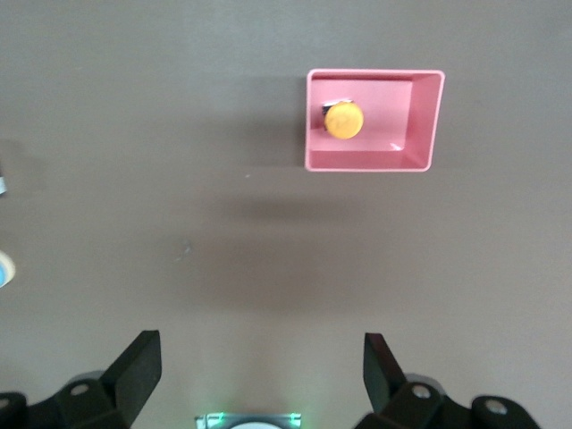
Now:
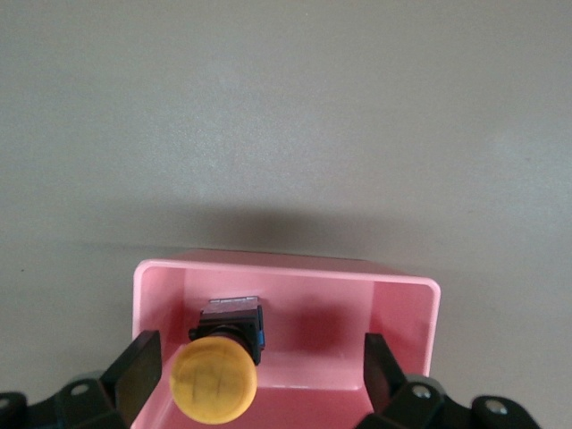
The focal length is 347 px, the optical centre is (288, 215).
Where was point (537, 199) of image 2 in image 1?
[512, 31]
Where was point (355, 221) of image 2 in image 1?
[401, 53]
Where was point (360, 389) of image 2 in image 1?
[401, 148]
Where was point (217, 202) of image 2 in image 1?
[326, 48]
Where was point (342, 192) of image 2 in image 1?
[395, 36]
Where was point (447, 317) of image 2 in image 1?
[452, 108]
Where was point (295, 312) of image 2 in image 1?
[368, 108]
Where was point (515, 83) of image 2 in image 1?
out of view
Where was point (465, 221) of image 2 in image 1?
[465, 49]
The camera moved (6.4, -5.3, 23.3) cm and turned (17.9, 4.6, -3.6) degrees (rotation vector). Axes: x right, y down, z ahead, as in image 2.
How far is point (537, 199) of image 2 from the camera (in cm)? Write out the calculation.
Same point in image 1: (512, 31)
Lens distortion: small
Corrected for the turn = (512, 31) rotated by (-17.9, -4.6, 3.6) degrees = (462, 170)
Shift in x = 462 - 537 = -75 px
Pixels from centre = 462 - 288 = 174 px
Depth = (focal length · move right - pixels from centre · move ahead) / shift = (347 · 6.4 - 174 · 23.3) / (-75) = (2220.8 - 4054.2) / (-75) = -1833.4 / (-75) = 24.4 cm
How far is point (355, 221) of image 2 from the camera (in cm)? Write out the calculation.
Same point in image 1: (401, 53)
Lens distortion: small
Corrected for the turn = (401, 53) rotated by (-17.9, -4.6, 3.6) degrees = (368, 179)
Shift in y = 179 - 221 = -42 px
Pixels from centre = 179 - 215 = -36 px
Depth = (focal length · move down - pixels from centre · move ahead) / shift = (347 · (-5.3) - (-36) · 23.3) / (-42) = (-1839.1 - (-838.8)) / (-42) = -1000.3 / (-42) = 23.8 cm
